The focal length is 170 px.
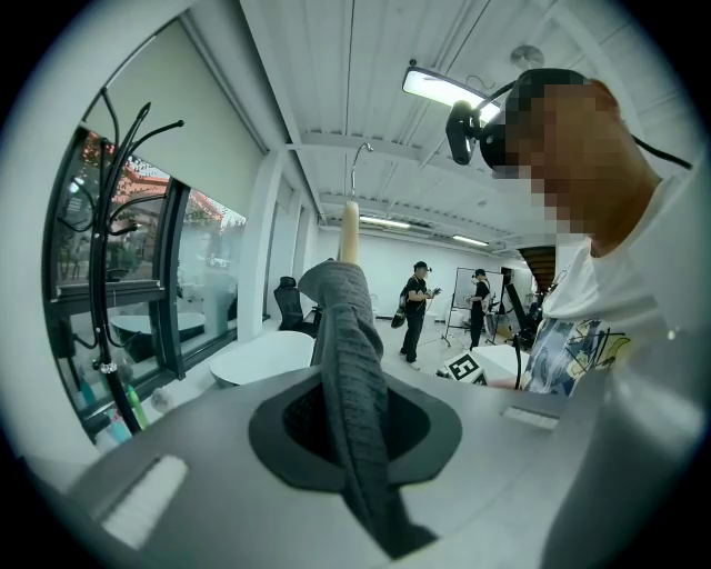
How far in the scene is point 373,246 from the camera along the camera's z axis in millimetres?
4356

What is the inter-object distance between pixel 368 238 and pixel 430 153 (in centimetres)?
298.5

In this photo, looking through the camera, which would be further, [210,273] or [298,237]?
[298,237]

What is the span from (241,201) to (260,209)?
20.4 cm

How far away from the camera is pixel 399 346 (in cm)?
293.9

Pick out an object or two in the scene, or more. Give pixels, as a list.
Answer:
- grey garment (357, 366)
- hanger (349, 228)

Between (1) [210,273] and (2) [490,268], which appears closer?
(1) [210,273]

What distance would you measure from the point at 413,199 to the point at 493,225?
84.53 inches

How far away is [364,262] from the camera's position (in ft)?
14.353

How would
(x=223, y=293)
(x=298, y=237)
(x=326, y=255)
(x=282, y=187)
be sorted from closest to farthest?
(x=223, y=293) < (x=282, y=187) < (x=298, y=237) < (x=326, y=255)

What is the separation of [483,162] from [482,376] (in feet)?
7.981

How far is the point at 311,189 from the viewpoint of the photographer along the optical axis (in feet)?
8.443

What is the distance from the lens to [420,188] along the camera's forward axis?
97.67 inches

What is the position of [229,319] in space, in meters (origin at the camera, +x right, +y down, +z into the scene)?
(-1.390, 0.418, 1.577)

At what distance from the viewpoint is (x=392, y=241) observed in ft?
14.373

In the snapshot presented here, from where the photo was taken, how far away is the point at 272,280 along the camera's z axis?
245.0 cm

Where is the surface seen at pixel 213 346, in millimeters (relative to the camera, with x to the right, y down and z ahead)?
(-1314, 601, 1230)

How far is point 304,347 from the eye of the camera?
5.157 ft
